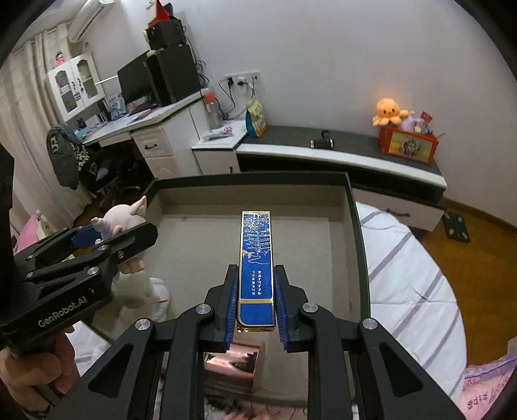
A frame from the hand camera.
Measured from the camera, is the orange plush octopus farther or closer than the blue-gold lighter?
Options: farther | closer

farther

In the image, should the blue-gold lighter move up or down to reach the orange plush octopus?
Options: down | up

up

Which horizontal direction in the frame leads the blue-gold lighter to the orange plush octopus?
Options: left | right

right

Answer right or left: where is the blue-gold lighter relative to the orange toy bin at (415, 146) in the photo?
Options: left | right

left

